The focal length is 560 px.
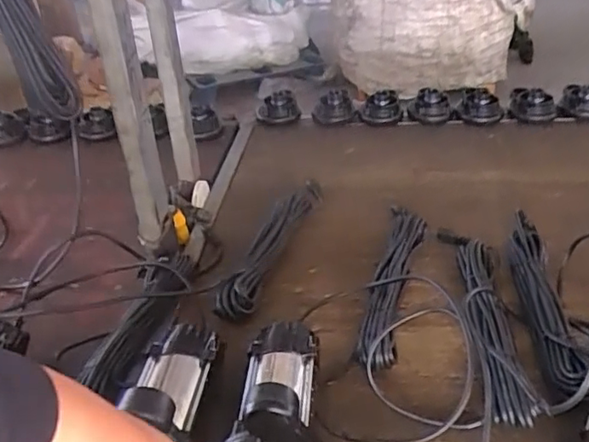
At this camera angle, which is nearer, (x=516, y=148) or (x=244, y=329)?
(x=244, y=329)

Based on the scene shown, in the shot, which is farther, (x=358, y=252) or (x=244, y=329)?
(x=358, y=252)

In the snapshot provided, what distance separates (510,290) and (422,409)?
0.253 metres

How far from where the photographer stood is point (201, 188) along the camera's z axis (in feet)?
3.907

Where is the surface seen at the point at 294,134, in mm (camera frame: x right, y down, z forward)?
(1, -213, 1383)

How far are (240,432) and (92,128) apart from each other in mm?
1126

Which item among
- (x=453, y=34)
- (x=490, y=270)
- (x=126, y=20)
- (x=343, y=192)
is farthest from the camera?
(x=453, y=34)

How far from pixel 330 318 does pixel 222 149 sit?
2.339ft

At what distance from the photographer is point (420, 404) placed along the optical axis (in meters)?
0.743

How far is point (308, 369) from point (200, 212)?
0.519 m

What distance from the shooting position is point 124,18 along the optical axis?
0.798 meters

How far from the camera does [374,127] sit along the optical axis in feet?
4.546

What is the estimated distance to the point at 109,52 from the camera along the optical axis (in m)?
0.787

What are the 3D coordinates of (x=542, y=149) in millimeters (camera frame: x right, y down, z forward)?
(549, -158, 1211)

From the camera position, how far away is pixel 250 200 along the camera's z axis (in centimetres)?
120.5

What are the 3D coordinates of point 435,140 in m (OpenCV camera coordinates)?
(0.340, -0.194, 1.331)

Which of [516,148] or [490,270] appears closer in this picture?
[490,270]

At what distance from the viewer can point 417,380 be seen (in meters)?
0.763

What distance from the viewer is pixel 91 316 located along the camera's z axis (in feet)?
2.751

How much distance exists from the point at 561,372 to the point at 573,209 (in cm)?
50.3

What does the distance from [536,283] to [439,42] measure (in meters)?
2.135

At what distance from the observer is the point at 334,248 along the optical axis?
1097mm

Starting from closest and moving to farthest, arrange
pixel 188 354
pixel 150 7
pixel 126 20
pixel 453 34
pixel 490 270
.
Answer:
pixel 188 354 → pixel 126 20 → pixel 490 270 → pixel 150 7 → pixel 453 34
